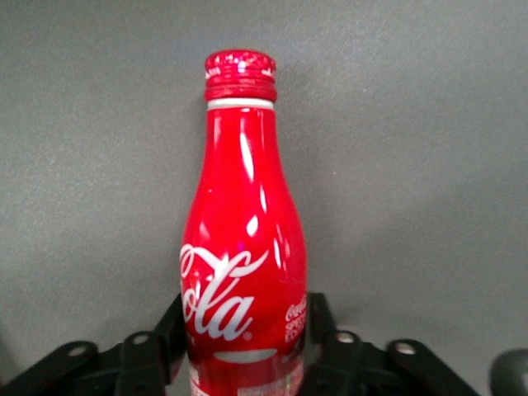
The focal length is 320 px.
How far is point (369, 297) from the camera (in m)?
0.165
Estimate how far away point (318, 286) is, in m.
0.162
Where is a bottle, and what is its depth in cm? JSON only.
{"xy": [242, 255], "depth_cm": 10.9}
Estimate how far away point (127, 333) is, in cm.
16.0
